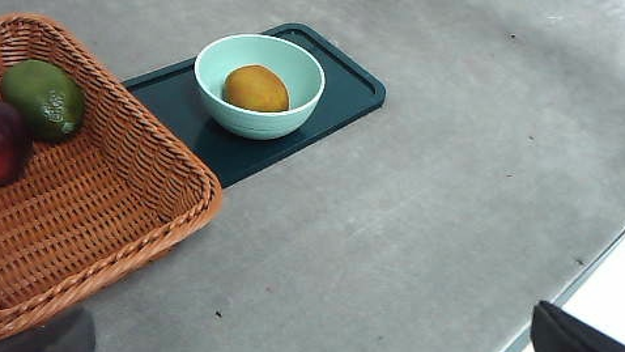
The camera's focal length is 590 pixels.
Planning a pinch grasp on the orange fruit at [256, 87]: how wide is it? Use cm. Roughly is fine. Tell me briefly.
6 cm wide.
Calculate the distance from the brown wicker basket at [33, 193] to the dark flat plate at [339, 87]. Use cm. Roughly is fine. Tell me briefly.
Roughly 32 cm.
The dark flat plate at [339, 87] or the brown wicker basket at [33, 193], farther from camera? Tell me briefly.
I'd go with the dark flat plate.
